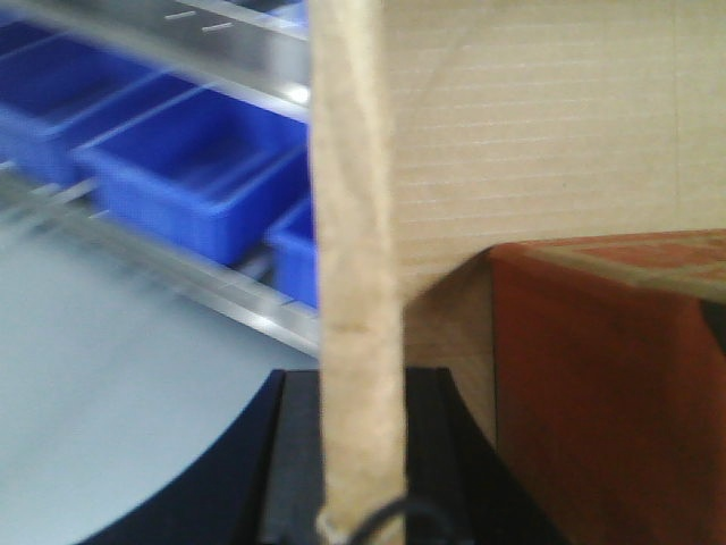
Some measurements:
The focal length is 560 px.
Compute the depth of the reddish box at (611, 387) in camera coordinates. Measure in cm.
approx. 12.5cm
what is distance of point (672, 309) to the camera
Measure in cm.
approx. 10.0cm
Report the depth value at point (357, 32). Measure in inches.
approx. 2.6in
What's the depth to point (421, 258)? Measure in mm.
approx. 226mm
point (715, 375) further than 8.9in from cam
no
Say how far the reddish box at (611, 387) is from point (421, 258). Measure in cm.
approx. 10.8cm
